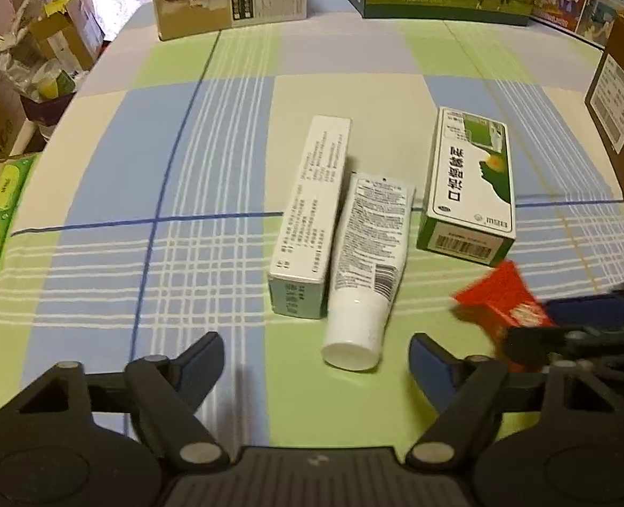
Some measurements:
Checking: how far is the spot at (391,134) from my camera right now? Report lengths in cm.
Approximately 30.2 cm

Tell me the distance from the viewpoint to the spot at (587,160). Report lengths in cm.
Approximately 29.6 cm

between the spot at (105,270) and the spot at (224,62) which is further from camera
The spot at (224,62)

